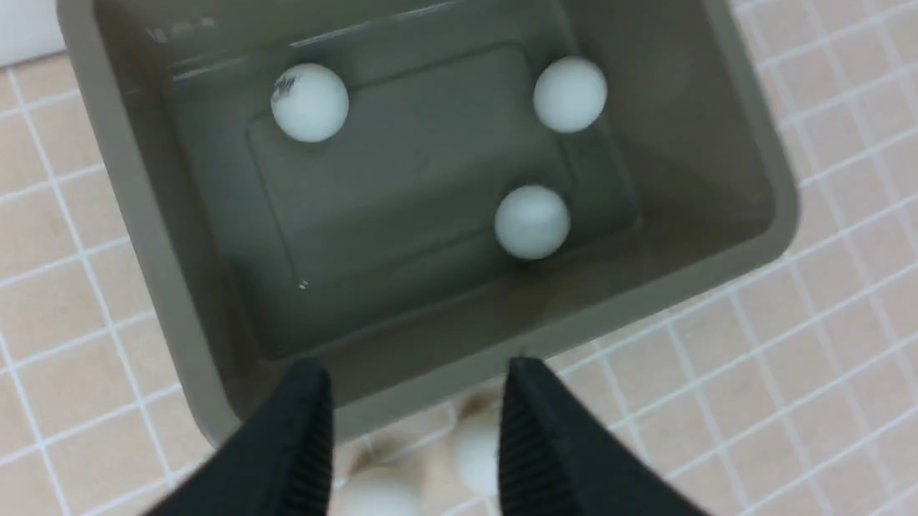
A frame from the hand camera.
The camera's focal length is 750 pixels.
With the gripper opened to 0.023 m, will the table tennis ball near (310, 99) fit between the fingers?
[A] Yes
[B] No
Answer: B
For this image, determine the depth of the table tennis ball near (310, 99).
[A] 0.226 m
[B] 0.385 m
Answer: B
